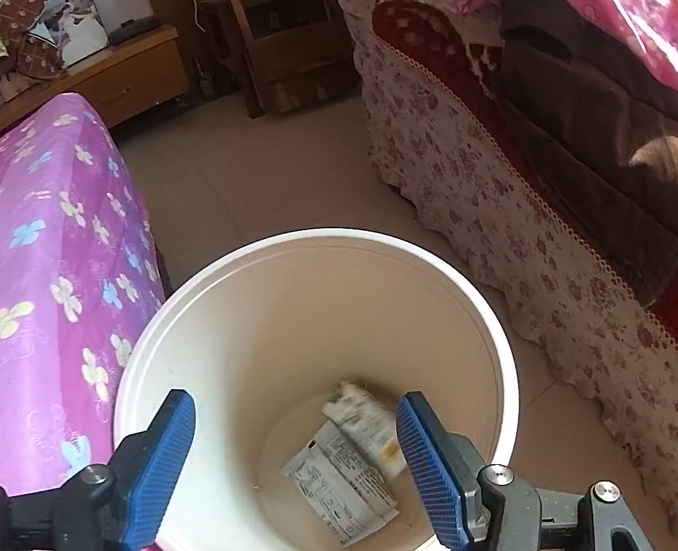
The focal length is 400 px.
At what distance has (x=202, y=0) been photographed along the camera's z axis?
1090 millimetres

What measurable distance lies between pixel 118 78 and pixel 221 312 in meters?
1.232

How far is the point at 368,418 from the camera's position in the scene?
42.0 centimetres

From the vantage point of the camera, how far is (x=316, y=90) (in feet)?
4.092

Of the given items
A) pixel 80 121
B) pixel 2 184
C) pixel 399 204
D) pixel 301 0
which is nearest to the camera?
pixel 2 184

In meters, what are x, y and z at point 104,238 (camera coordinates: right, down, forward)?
(-0.259, -0.043, 0.383)

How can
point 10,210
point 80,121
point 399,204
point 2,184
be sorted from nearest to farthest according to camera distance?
1. point 10,210
2. point 2,184
3. point 80,121
4. point 399,204

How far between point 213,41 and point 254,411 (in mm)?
1522

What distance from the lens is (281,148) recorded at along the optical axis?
44.30 inches

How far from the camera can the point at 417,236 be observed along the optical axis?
0.802 m

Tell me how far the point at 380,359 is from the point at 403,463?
0.382 feet

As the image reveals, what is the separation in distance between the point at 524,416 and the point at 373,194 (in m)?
0.591

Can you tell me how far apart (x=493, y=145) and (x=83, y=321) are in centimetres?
46.8

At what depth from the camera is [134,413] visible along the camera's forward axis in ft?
0.767

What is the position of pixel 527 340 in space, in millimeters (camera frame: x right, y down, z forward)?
(322, 105, 608)

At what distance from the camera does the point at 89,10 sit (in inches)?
41.56

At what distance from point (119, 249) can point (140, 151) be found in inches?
41.51

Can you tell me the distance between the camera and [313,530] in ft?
1.222

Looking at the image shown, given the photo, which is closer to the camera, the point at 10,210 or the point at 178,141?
the point at 10,210

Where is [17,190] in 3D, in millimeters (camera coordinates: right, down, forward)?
(-333, -95, 307)

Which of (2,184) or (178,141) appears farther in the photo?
(178,141)

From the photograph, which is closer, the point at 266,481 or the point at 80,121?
the point at 266,481

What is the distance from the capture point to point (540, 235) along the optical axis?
0.447 m
